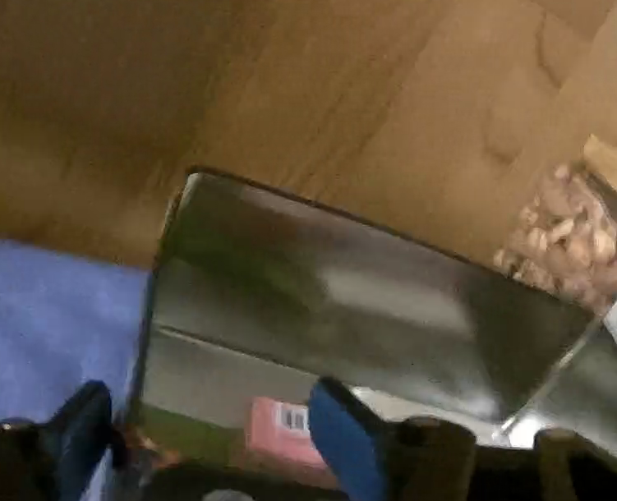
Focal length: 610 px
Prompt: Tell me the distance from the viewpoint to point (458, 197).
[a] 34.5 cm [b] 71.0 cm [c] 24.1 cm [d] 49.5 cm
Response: a

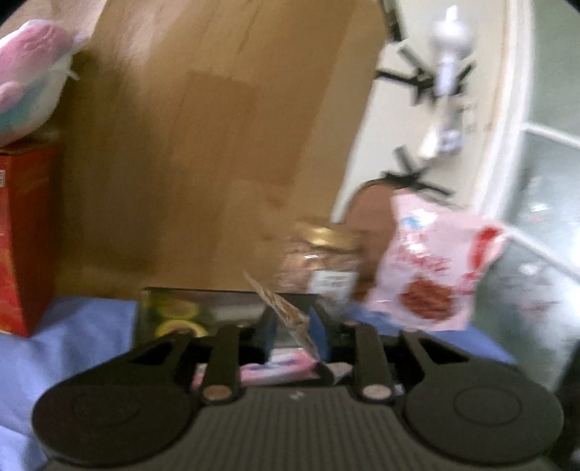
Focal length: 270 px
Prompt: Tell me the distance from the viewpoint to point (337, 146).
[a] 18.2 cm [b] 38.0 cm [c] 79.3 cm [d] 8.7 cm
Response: b

